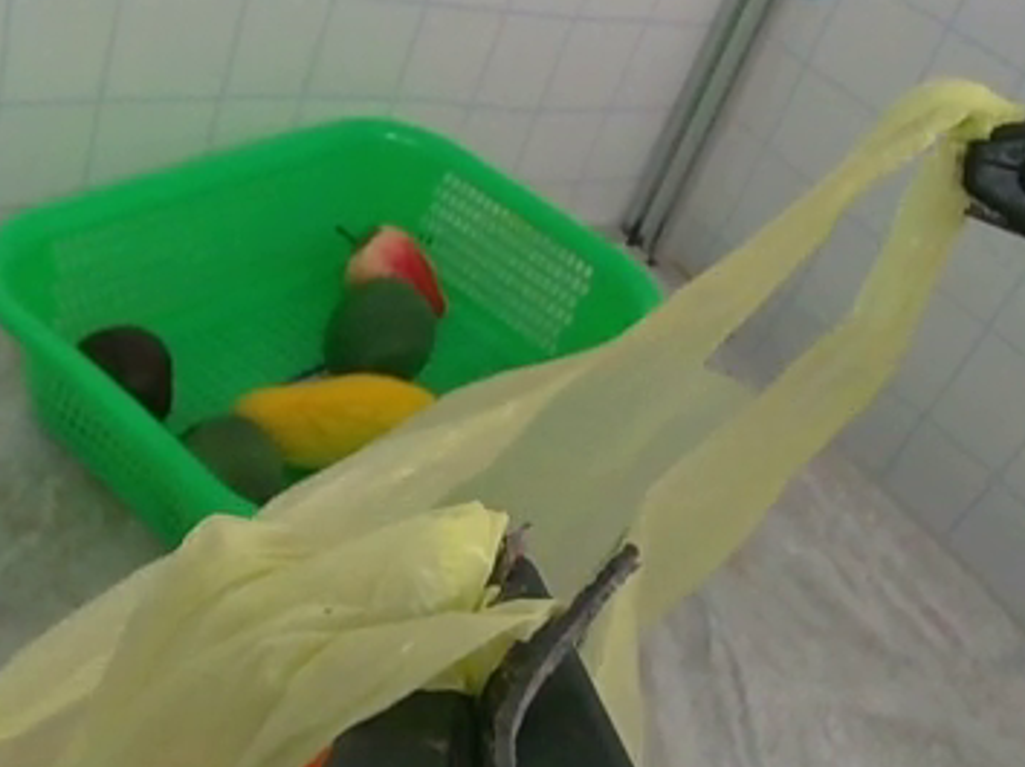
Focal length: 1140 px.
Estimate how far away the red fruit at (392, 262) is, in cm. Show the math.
Real span ≈ 5.7 cm
Edge pixels: (356, 250), (435, 278)
Span in pixels = √((435 - 356)² + (278 - 250)²) = 84 px
Distance = focal length × real span / span in pixels = 1140 × 5.7 / 84 = 77.4 cm
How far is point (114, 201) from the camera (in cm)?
63.1
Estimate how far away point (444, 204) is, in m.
0.809
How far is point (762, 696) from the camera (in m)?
0.606
